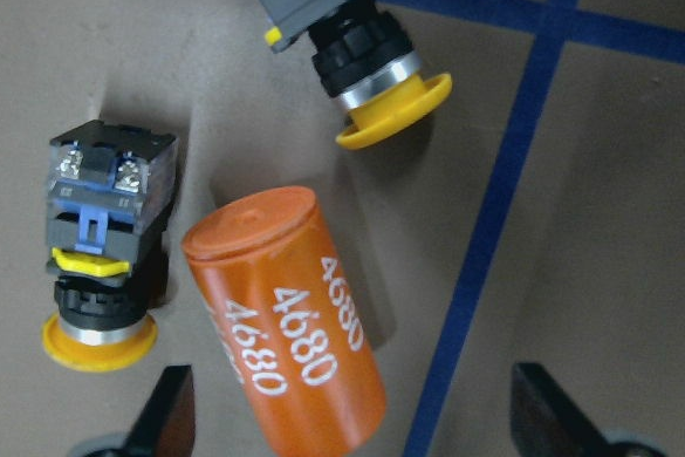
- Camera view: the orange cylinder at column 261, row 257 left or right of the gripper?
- Left
